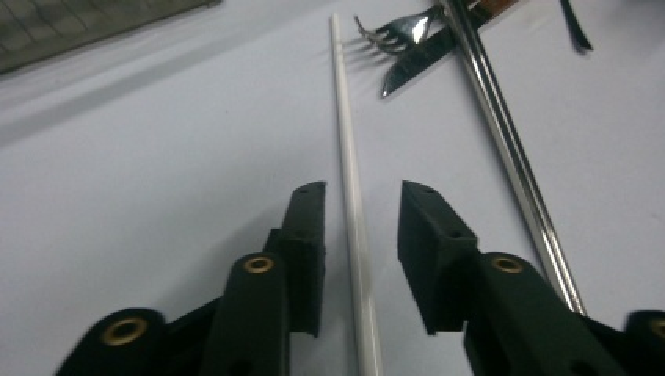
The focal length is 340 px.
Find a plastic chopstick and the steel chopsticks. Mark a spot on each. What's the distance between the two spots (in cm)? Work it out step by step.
Plastic chopstick: at (345, 165), depth ≈ 14.6 cm
Steel chopsticks: at (504, 132), depth ≈ 16.9 cm
Offset in the image plane ≈ 8.2 cm
Depth offset = 16.9 - 14.6 = 2.3 cm
Distance = √(offset in the image plane² + depth offset²) = √(8.2² + 2.3²) = 8.5 cm
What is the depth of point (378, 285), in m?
0.123
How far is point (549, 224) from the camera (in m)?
0.150
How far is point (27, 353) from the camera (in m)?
0.095
